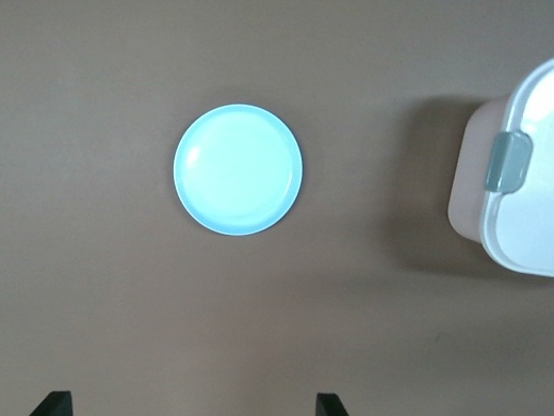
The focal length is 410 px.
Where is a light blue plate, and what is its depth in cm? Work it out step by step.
Position in the image: (238, 169)
Opposite edges: (173, 170), (303, 170)
Size in pixels = 303 - 173 = 130 px
Real size ≈ 18.8 cm
Depth = focal length · real size / size in pixels = 410 · 18.8 / 130 = 59.3 cm
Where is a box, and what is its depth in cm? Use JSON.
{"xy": [527, 209], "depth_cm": 46.0}
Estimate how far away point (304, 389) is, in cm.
68.0
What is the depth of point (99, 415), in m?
0.705
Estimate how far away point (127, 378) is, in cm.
68.8
